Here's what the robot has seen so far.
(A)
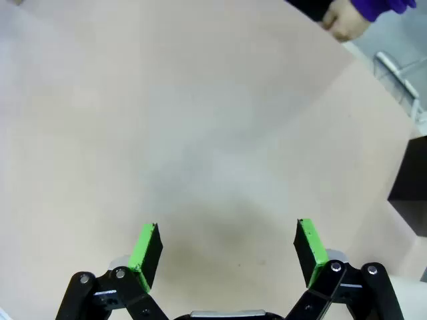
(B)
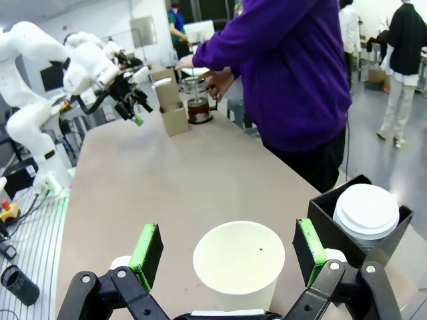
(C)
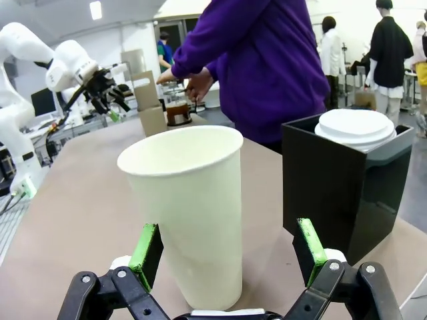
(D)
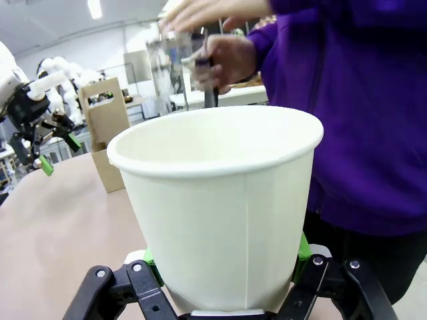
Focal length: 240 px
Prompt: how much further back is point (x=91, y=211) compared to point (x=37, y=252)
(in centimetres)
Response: 10.4 cm.

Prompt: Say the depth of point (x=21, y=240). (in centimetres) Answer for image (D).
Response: 34.1 cm.

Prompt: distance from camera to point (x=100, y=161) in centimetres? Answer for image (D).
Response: 44.3 cm.

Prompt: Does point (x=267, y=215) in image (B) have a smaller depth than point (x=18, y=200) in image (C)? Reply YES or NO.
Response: YES.

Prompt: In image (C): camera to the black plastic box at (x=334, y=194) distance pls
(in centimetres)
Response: 20.5 cm.

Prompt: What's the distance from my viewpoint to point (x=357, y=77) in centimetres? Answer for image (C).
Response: 454.9 cm.

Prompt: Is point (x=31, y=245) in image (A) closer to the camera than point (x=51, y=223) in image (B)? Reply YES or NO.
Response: YES.

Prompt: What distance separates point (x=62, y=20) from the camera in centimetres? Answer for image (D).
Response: 349.2 cm.

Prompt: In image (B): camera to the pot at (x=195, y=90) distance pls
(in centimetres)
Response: 86.0 cm.

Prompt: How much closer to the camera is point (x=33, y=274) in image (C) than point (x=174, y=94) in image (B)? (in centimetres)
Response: 61.8 cm.

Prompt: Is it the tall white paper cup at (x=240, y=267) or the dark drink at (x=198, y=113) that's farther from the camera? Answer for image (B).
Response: The dark drink.

